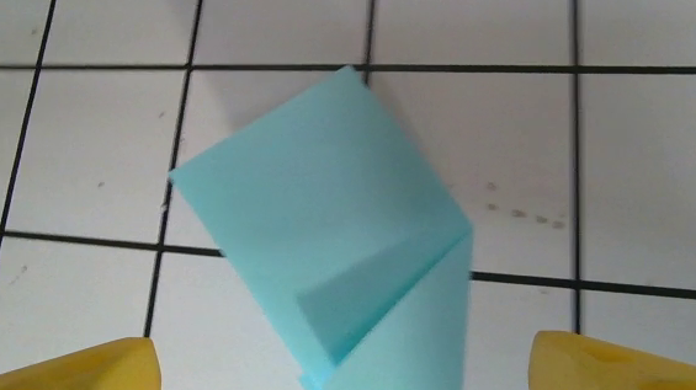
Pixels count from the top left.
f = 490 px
In this image, how far are the gripper's fingertips from the paper at (327,210)? Give it in millimetres. A rough figure will do.
119 mm.

